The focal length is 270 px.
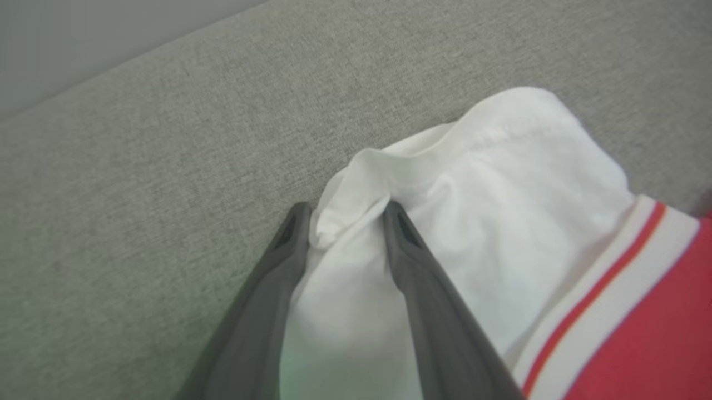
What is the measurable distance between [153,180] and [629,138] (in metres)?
0.197

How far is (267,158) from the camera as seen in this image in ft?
0.369

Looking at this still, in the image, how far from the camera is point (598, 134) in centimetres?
10.5

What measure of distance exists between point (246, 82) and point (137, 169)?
6.1 cm

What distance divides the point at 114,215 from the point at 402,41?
147 mm

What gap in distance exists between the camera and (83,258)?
10.6 centimetres

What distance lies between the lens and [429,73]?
118 mm

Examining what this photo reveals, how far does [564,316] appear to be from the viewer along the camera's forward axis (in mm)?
91

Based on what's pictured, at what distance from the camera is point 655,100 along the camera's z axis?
107 mm

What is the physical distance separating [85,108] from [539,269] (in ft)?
0.710

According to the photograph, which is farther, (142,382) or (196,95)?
(196,95)

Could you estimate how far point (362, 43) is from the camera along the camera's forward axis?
0.126 m

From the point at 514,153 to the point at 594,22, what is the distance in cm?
8.3

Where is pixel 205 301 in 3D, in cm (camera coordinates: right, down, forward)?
(-5.5, 4.0, 9.8)

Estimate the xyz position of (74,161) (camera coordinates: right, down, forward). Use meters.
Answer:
(-0.130, -0.014, 0.120)

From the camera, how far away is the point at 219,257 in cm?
10.2

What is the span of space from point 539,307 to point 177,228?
13.9cm

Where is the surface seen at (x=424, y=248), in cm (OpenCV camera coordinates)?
(2.1, 1.7, 8.2)

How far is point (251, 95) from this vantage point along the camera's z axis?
0.401 ft

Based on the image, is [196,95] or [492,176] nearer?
[492,176]

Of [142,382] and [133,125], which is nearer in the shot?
[142,382]
